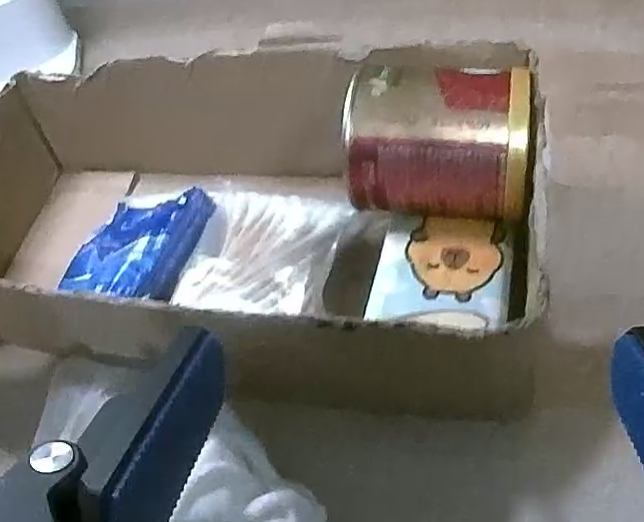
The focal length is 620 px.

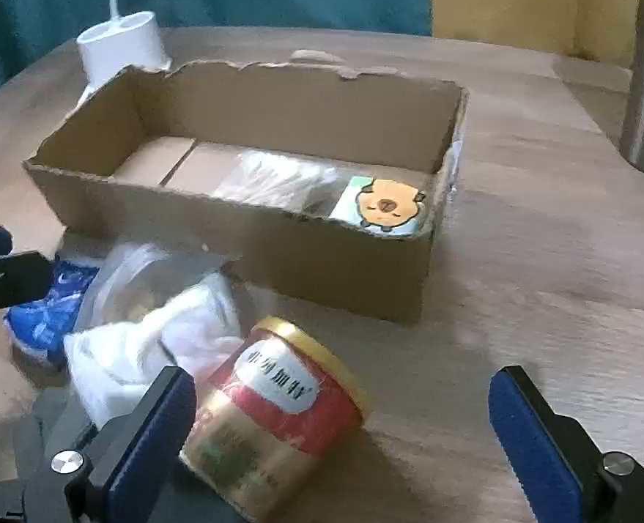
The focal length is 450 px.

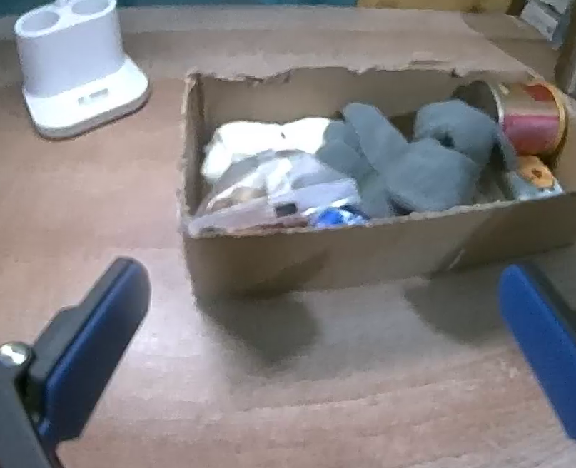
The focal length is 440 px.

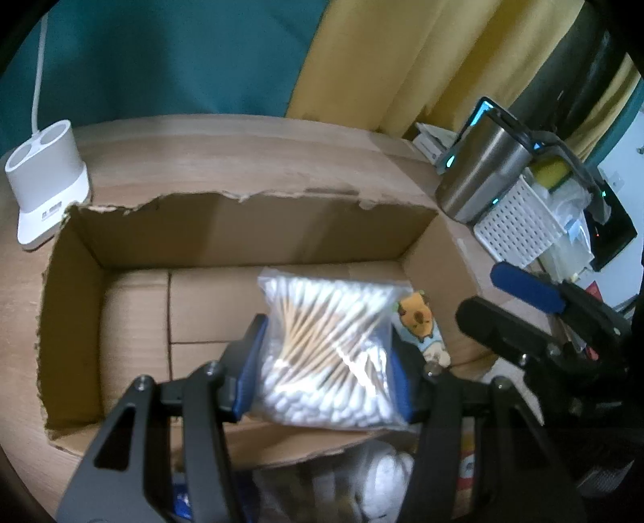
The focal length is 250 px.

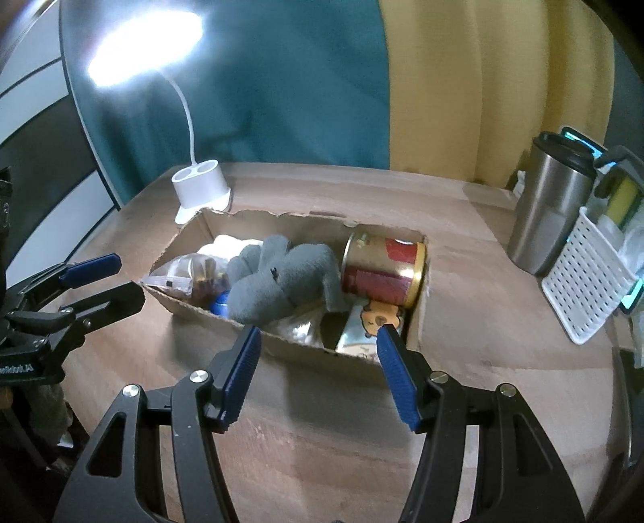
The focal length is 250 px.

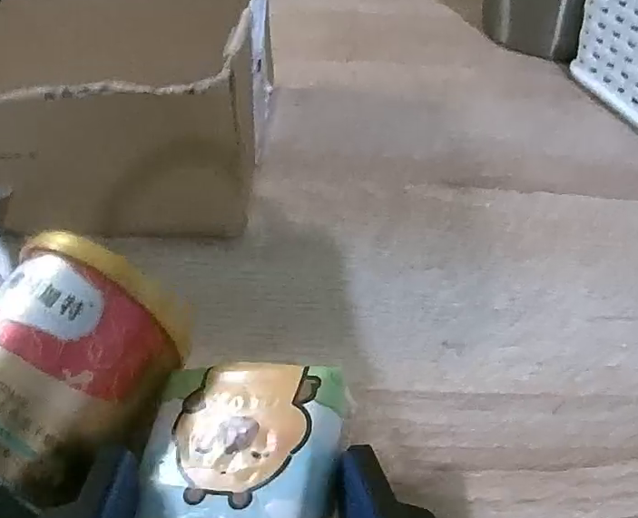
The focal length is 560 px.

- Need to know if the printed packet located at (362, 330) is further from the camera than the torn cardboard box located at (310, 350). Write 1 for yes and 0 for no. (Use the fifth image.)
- 1
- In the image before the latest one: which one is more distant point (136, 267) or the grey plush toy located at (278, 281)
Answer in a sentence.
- My answer is point (136, 267).
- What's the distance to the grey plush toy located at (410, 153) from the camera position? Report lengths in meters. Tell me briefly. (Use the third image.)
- 0.229 m or so.
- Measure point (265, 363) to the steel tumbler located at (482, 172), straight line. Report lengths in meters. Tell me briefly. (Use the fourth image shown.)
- Close to 0.312 m.
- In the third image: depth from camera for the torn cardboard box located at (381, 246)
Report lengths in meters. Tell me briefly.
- Around 0.207 m.
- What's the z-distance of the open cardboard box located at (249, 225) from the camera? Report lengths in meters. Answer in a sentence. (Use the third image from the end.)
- I'd estimate 0.143 m.
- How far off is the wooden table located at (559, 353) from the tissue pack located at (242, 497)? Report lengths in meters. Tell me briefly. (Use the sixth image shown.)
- Just about 0.117 m.
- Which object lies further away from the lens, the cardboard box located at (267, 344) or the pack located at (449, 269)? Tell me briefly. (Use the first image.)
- Probably the pack.
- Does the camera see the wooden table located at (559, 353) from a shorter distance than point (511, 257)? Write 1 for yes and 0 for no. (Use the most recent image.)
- 1
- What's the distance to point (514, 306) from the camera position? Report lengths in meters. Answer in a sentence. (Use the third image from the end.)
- I'd estimate 0.257 m.
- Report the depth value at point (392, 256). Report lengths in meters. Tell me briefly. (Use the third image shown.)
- Approximately 0.219 m.
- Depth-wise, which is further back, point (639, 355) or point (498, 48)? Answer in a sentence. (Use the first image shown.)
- Point (498, 48) is deeper.
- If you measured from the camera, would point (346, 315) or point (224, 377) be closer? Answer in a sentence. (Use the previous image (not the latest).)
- Point (224, 377) is closer.
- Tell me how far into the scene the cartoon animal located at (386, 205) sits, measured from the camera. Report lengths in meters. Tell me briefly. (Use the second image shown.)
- Looks like 0.228 m.
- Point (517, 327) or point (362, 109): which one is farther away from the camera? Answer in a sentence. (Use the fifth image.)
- Point (362, 109) is the farther one.
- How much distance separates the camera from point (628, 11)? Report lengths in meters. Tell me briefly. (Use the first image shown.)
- 0.326 m from the camera.
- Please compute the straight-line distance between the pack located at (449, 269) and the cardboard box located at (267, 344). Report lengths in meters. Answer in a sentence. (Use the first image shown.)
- It's about 0.068 m.
